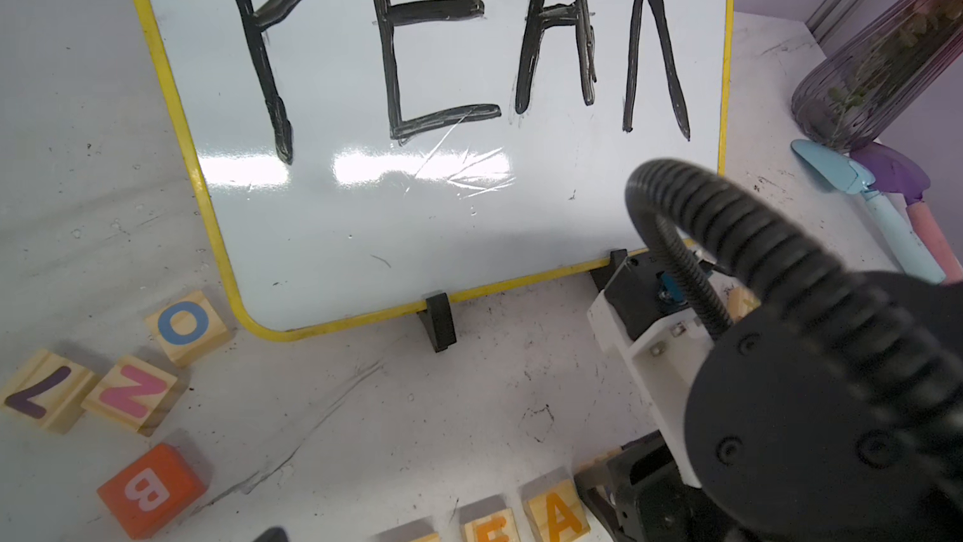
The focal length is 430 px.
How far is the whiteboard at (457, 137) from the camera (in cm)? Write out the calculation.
Physical size ≈ 34.2 cm
Opposite edges: (179, 137), (719, 137)
Apparent size = 719 − 179 = 540 px
Distance = focal length × physical size ÷ apparent size = 430 × 34.2 ÷ 540 = 27.2 cm
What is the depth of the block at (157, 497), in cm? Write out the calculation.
Physical size ≈ 3.2 cm
Opposite edges: (131, 463), (173, 518)
Apparent size = √((173 − 131)² + (518 − 463)²) = 69 px
Distance = focal length × physical size ÷ apparent size = 430 × 3.2 ÷ 69 = 19.9 cm
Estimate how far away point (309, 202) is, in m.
0.230
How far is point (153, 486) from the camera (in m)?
0.205
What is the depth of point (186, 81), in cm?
19.8
